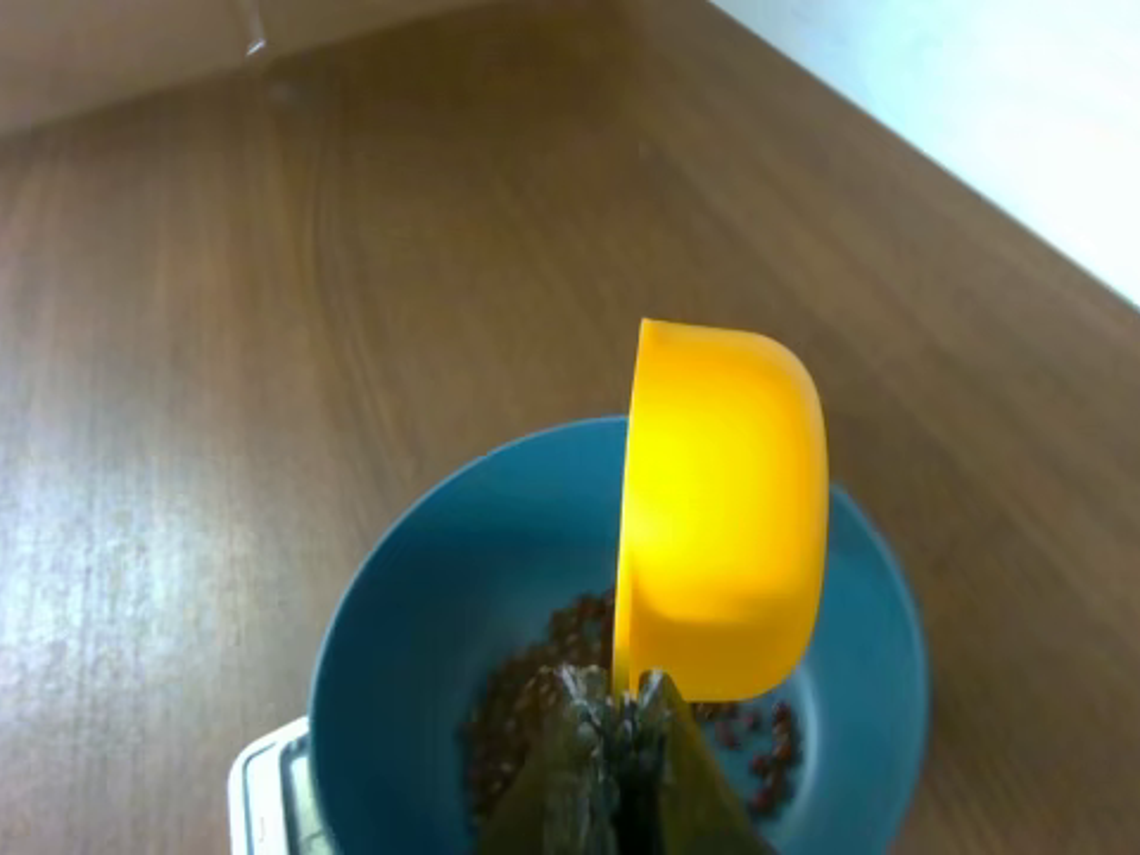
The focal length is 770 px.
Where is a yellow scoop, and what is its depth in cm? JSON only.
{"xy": [725, 466], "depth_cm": 11.2}
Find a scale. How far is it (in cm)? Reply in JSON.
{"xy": [271, 803], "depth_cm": 28.0}
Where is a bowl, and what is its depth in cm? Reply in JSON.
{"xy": [499, 547], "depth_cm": 27.8}
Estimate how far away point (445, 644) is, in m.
0.27
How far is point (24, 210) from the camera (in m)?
0.64
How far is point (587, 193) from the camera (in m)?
0.55
